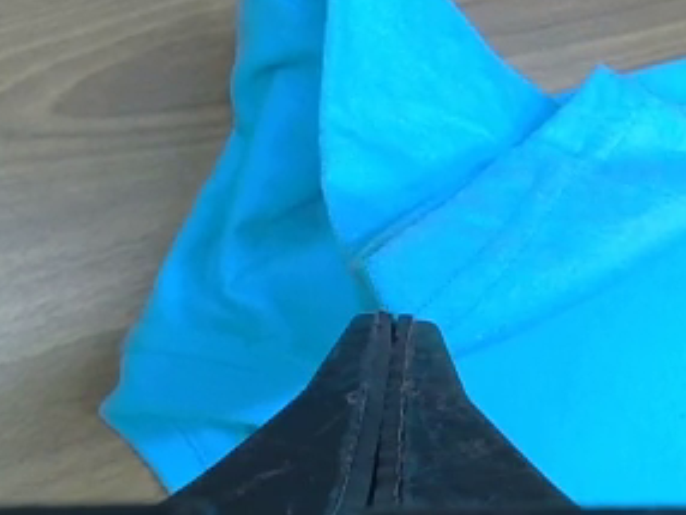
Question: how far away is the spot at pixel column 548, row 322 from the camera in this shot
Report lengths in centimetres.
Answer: 30.2 centimetres

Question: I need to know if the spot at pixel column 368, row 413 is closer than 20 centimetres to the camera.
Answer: yes

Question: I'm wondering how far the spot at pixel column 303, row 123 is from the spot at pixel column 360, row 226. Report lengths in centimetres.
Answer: 3.5 centimetres

